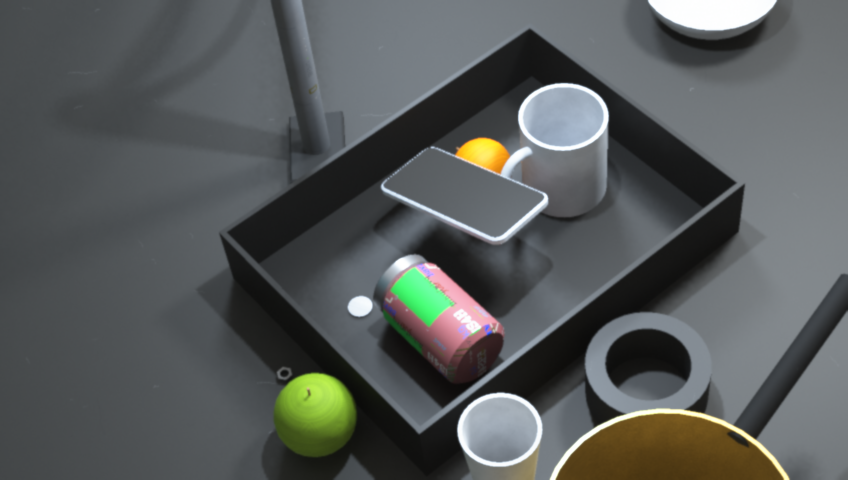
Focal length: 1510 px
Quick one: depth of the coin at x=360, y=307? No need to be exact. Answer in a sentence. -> The depth of the coin at x=360, y=307 is 1.5 metres.
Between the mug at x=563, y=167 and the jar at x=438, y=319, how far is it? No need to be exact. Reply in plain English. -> Straight-line distance, the jar at x=438, y=319 to the mug at x=563, y=167: 0.2 metres.
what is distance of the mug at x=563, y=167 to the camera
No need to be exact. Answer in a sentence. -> From the lens, the mug at x=563, y=167 is about 1.4 metres away.
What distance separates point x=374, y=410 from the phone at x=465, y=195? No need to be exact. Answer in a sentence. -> Measured point to point, point x=374, y=410 and the phone at x=465, y=195 are 0.2 metres apart.
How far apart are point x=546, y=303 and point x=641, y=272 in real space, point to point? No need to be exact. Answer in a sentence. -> From point x=546, y=303 to point x=641, y=272 it is 0.1 metres.
